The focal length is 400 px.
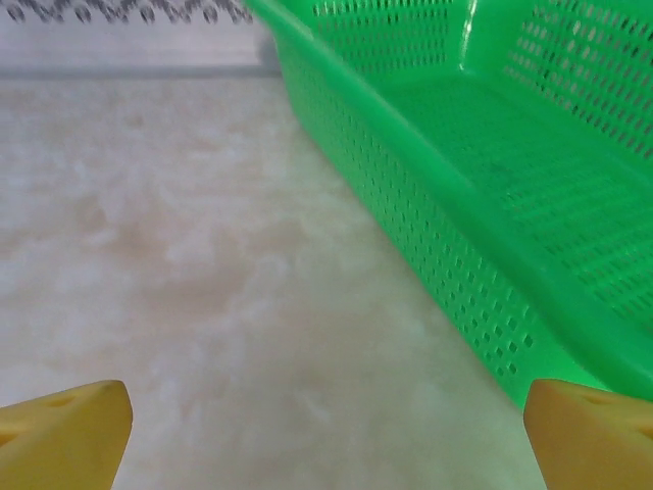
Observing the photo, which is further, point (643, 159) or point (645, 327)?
point (643, 159)

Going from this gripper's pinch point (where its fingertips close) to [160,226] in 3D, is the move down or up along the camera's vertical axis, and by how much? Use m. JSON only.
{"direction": "up", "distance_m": 0.049}

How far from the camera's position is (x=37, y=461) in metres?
0.064

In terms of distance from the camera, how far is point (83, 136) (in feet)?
1.003

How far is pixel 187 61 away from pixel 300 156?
212mm

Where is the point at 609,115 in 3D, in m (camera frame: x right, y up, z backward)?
(0.212, 0.100, -0.298)

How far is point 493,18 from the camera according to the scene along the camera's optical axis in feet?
1.126

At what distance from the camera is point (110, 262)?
0.724ft

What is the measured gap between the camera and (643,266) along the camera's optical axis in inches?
8.88

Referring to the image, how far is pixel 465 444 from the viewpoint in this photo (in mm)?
162

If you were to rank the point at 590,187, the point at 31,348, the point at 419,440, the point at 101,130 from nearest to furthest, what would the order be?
1. the point at 419,440
2. the point at 31,348
3. the point at 590,187
4. the point at 101,130

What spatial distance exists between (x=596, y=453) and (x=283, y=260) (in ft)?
0.569

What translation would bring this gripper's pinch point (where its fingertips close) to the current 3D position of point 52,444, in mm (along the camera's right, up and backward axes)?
(-47, 2, 26)

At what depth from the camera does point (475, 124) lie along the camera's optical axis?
1.079ft

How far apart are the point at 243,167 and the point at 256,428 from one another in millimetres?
181

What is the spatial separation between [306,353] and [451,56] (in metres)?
0.310

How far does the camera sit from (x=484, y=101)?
35.5 cm

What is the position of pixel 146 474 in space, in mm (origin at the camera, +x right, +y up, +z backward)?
(-68, -85, -150)

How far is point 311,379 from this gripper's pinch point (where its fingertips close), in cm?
8.8

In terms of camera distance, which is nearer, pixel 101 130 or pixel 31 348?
pixel 31 348

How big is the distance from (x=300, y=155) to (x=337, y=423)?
194 mm

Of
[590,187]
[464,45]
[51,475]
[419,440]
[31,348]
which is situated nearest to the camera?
[51,475]

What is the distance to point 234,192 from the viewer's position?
26.6 centimetres

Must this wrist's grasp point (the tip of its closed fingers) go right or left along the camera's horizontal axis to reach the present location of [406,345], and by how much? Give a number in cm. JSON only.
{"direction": "right", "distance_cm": 3.8}

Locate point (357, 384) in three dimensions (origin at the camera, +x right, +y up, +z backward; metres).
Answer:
(0.014, -0.060, -0.178)

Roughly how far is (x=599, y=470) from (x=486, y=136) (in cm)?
28.9
